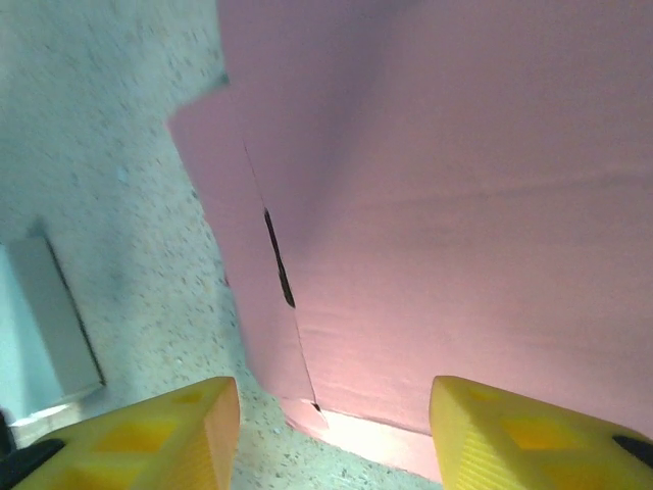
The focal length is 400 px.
Need to know the nearer one: point [65, 72] or point [406, 257]. Tell me briefly. Comparing point [65, 72] with point [406, 257], the nearer to the camera is point [406, 257].
Which is nearer to the camera, would you say: point [295, 91] or point [500, 200]? Tell me briefly. Between point [295, 91] and point [500, 200], the one more in the foreground is point [500, 200].
Nearer to camera: point [172, 170], or point [116, 424]? Tell me briefly. Point [172, 170] and point [116, 424] differ in depth, and the closer of them is point [116, 424].
Tell me the distance from the viewpoint to point [489, 398]. [mm] A rough figure will do. Tell me briefly. Looking through the camera, point [489, 398] is about 77 millimeters away.
